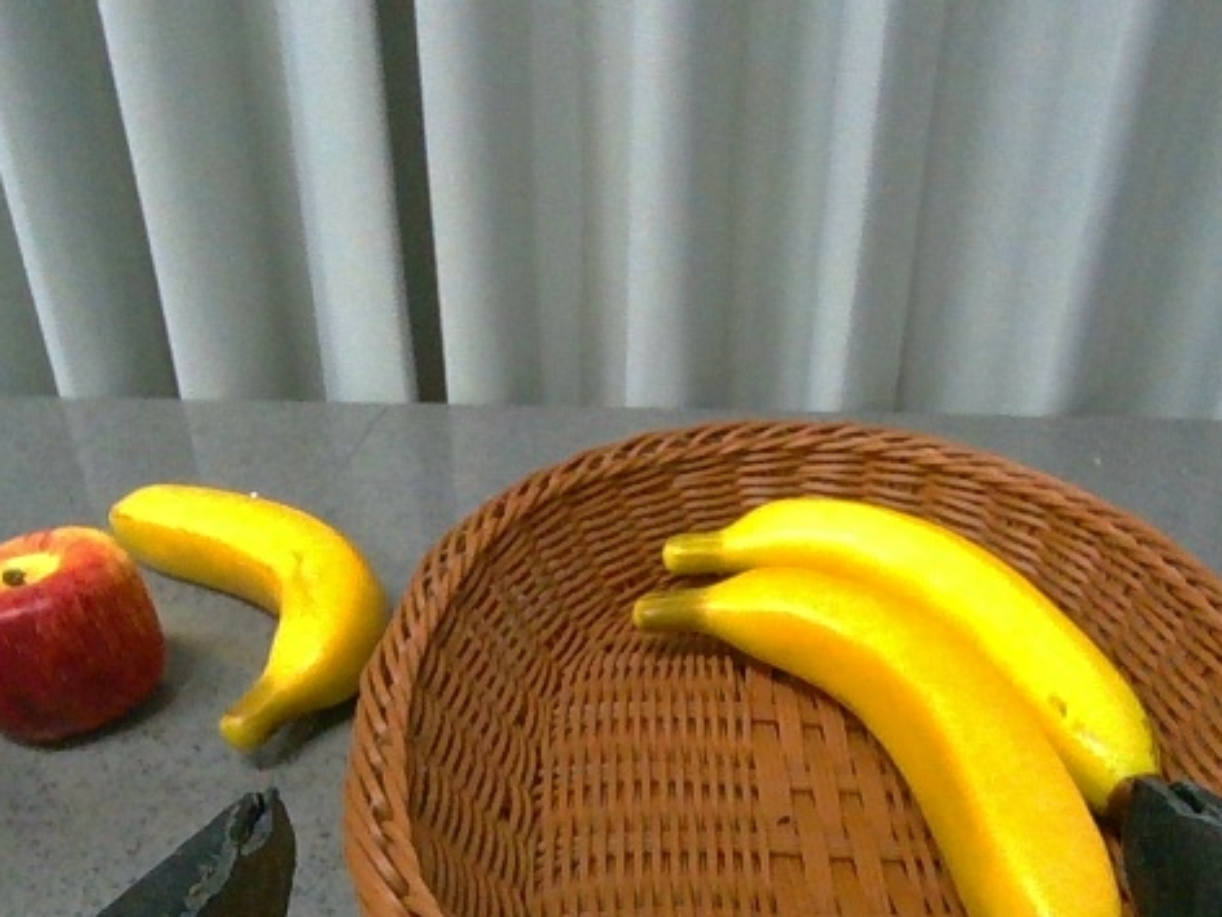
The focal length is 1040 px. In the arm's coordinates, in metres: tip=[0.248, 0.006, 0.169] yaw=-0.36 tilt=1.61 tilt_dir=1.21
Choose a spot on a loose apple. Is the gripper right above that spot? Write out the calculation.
Loose apple: pixel (42, 630)
Where the gripper would land: below the image
Gap right in the image ≈ -0.190 m
Gap up in the image ≈ 0.205 m
Image right, in the arm's axes = (cos(yaw), sin(yaw)) = (cos(-0.36), sin(-0.36)) = (0.936, -0.352)
Image up, in the arm's axes = (-sin(yaw), cos(yaw)) = (0.352, 0.936)
Move = gap right × image right + gap up × image up = -0.190 × (0.936, -0.352) + 0.205 × (0.352, 0.936) = (-0.106, 0.259) m
Target = tip + move = (0.248, 0.006) + (-0.106, 0.259) = (0.142, 0.265) m
Distance to move = √((-0.106)² + 0.259²) = 0.280 m
Lined up (within 0.02 m)? 0.280 ≥ 0.02, so no
